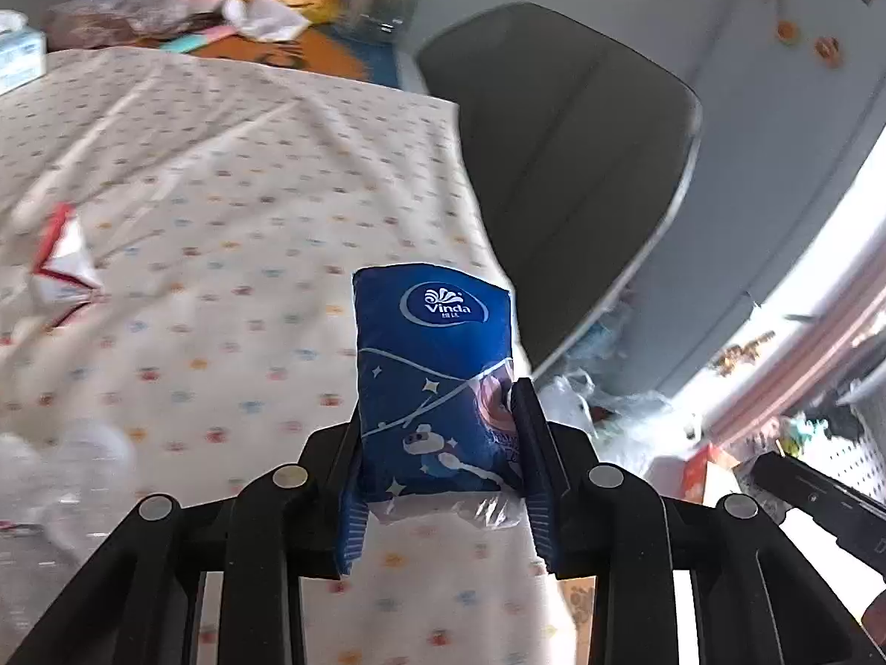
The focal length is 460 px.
If the red-and-white wrapper were spun around to face directly toward the blue Vinda tissue pack, which side of the picture would it be facing, right or left? right
Nudging the red-and-white wrapper so it sits further from the image's vertical centre line means moving it which way, left or right? left
Pulled directly away from the camera, would the blue Vinda tissue pack lead the way ahead of the red-and-white wrapper? no
